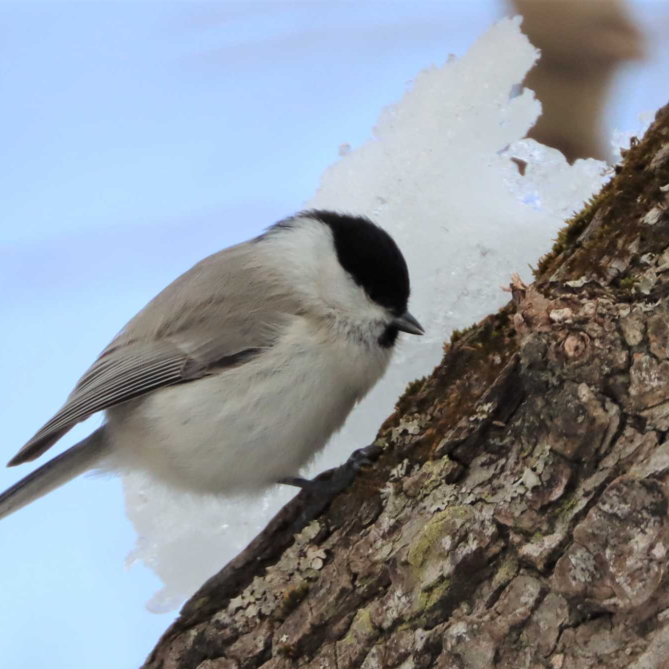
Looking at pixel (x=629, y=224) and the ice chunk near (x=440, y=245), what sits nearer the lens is pixel (x=629, y=224).
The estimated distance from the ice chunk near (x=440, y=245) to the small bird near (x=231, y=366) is 4.9 cm.
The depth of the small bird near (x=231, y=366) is 24.0 cm.
